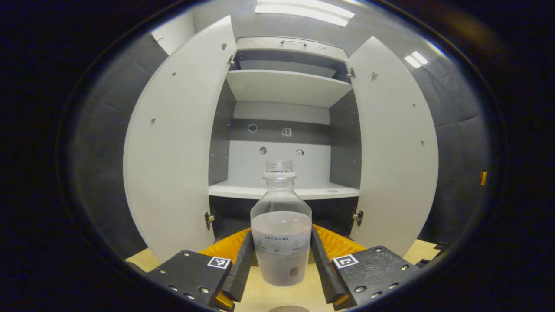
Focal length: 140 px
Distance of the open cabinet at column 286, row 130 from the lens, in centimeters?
about 68.2 cm

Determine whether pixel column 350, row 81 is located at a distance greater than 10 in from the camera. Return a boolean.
true

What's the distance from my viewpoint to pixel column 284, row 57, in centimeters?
about 47.6 cm

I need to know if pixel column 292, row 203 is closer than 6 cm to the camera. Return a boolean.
false

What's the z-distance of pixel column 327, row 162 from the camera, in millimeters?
about 698 mm

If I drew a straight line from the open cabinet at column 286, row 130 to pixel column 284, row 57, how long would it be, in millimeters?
about 423 mm

